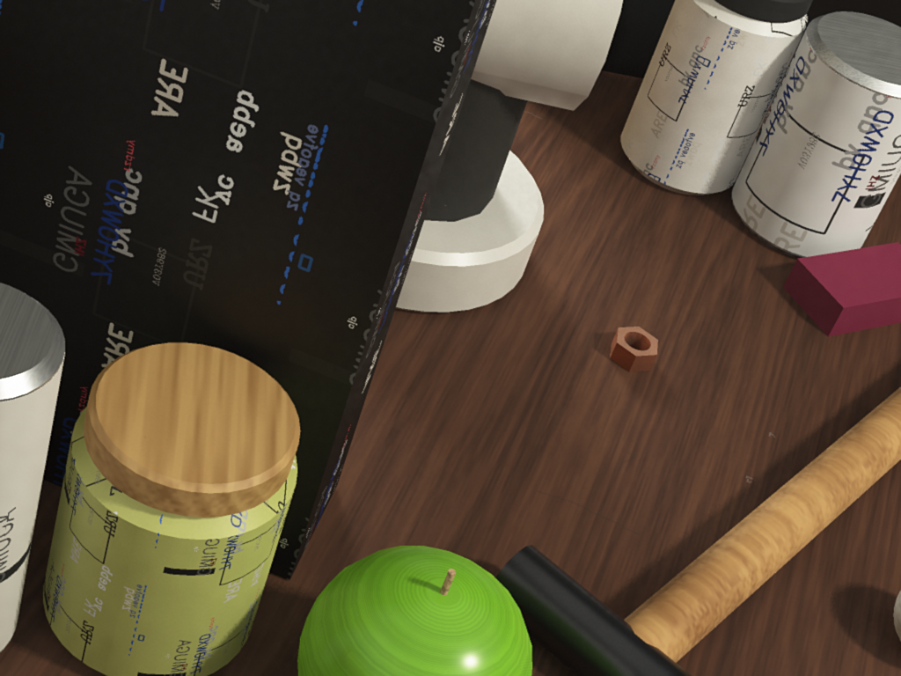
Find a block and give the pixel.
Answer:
[849,288]

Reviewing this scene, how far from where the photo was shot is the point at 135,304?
598 millimetres

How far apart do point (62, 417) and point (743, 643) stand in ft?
0.909

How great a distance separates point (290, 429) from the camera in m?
0.571

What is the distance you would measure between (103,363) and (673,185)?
15.58 inches

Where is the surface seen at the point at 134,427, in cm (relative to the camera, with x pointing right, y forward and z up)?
(-9.9, 55.3, -2.8)

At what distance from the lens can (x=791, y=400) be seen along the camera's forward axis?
822 mm

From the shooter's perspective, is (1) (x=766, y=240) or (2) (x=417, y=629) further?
(1) (x=766, y=240)

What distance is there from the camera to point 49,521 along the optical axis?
64.7 cm

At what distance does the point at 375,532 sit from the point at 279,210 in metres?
0.174

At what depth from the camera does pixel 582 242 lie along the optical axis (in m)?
0.873

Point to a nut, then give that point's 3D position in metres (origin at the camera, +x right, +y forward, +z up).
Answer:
(633, 349), at (0.083, 0.802, -0.005)

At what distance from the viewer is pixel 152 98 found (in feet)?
1.799

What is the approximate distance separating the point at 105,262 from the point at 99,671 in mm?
137

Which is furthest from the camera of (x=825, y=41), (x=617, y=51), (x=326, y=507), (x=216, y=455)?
(x=617, y=51)

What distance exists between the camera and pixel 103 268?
1.946ft

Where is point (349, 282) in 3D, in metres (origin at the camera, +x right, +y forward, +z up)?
(-0.032, 0.569, 0.018)

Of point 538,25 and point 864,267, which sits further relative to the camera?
point 864,267

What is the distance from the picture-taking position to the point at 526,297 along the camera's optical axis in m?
0.827
